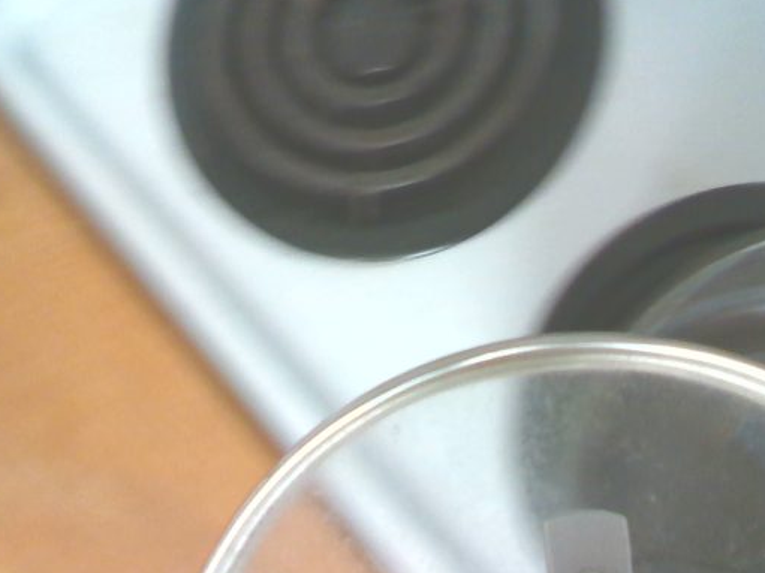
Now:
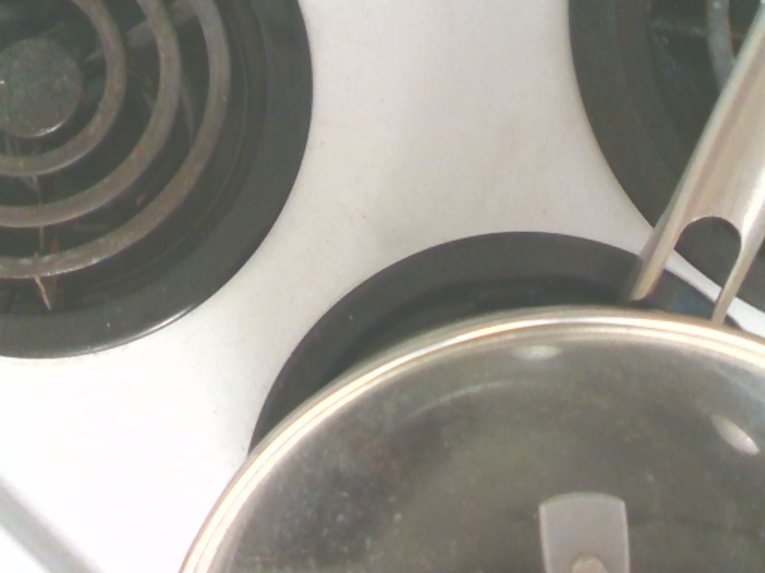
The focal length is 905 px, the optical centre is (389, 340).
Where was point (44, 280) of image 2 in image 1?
[363, 196]
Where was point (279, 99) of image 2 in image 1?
[582, 53]
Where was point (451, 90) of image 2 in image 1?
[734, 56]
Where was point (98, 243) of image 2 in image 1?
[421, 164]
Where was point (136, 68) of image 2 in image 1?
[462, 19]
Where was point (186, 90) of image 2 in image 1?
[503, 40]
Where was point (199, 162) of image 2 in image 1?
[513, 101]
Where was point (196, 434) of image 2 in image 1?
[488, 335]
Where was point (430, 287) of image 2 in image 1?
[709, 223]
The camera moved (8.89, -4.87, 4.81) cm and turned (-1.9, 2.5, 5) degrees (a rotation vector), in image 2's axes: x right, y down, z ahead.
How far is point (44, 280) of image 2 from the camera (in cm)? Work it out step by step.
In image 1: (363, 196)
Lens distortion: small
Without the rotation = (363, 196) rotated by (1.9, -2.5, -5) degrees = (309, 169)
Parallax in x = 309 - 44 = 265 px
Pixels from centre = 309 - 389 = -80 px
Depth = (focal length * move right - pixels from centre * move ahead) / parallax = (905 * 8.89 - (-80) * 4.81) / 265 = (8045.45 - (-384.8)) / 265 = 8430.25 / 265 = 31.8 cm
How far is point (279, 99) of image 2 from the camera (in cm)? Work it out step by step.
In image 1: (582, 53)
Lens distortion: small
Without the rotation = (582, 53) rotated by (1.9, -2.5, -5) degrees = (516, 8)
Parallax in x = 516 - 279 = 237 px
Pixels from centre = 516 - 389 = 127 px
Depth = (focal length * move right - pixels from centre * move ahead) / parallax = (905 * 8.89 - 127 * 4.81) / 237 = (8045.45 - 610.87) / 237 = 7434.58 / 237 = 31.4 cm
